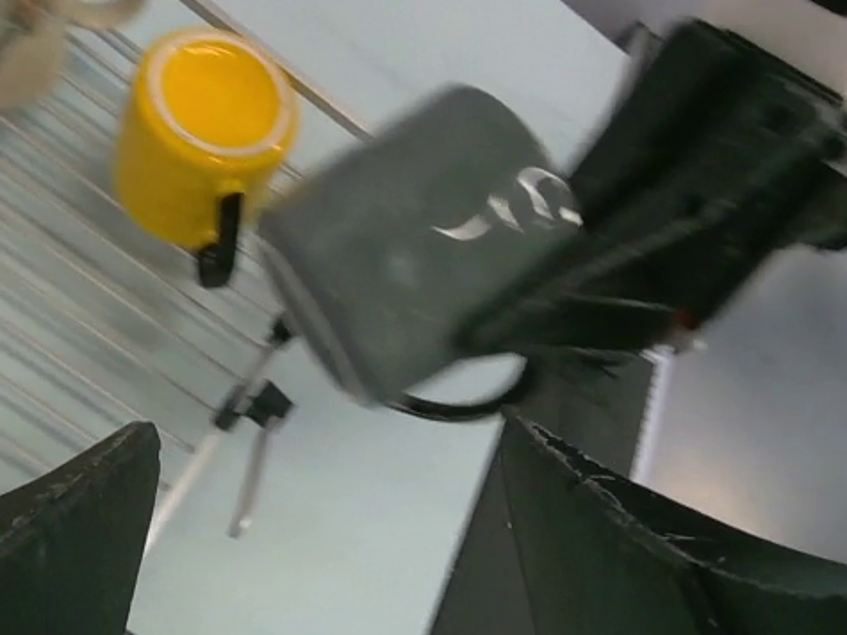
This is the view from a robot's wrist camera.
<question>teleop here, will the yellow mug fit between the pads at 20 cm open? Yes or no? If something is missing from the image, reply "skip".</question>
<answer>Yes</answer>
